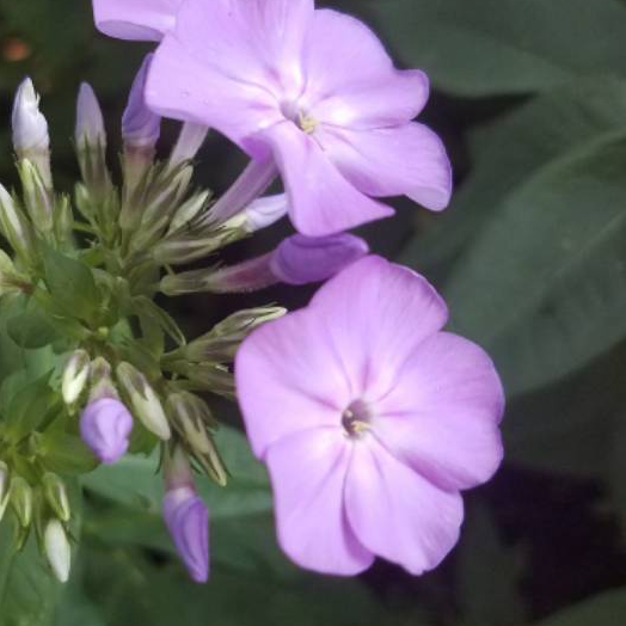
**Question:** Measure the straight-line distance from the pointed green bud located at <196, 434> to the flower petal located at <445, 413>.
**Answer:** 2.3 cm.

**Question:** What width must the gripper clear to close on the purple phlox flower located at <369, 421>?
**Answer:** 2.5 cm.

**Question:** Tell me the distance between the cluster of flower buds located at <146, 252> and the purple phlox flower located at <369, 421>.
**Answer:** 2.9 cm.

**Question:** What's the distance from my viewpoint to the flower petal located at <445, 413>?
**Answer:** 13.3 cm.

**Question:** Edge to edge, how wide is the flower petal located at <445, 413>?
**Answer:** 1.3 cm.

